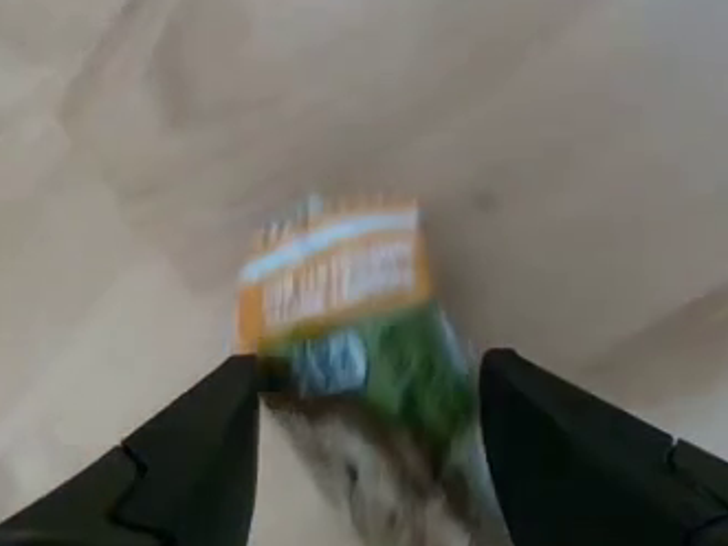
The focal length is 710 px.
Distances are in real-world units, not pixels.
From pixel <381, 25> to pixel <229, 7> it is 2.6 cm.
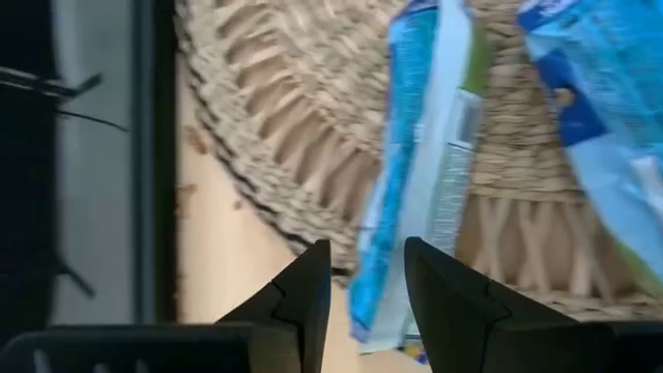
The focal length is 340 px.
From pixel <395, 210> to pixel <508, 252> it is 5.0 cm.
